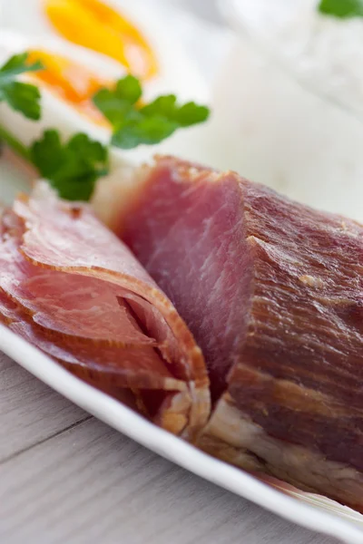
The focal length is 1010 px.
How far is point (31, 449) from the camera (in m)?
0.183
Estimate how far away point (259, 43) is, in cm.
28.4
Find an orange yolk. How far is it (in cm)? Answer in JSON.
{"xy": [69, 82], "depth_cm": 29.7}
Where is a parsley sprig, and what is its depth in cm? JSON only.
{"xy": [144, 116], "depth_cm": 24.5}
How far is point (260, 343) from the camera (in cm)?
18.3
